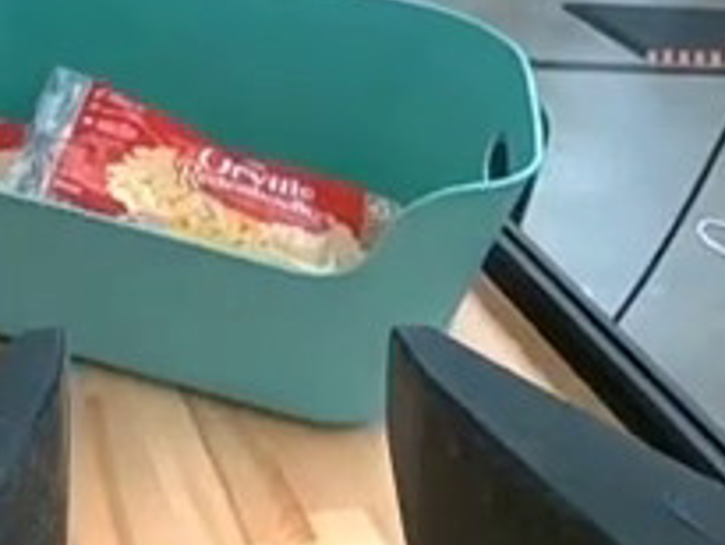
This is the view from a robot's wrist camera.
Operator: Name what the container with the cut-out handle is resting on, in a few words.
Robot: a light wooden surface
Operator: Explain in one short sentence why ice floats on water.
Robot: Ice floats because it is less dense than liquid water.
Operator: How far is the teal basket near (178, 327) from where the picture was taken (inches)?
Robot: It's 16.1 inches away.
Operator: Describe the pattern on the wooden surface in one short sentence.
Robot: The light wood has strips of lighter and darker brown grain.
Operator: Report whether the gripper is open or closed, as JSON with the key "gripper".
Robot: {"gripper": "open"}
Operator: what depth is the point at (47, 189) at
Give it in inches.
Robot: Around 16.4 inches.
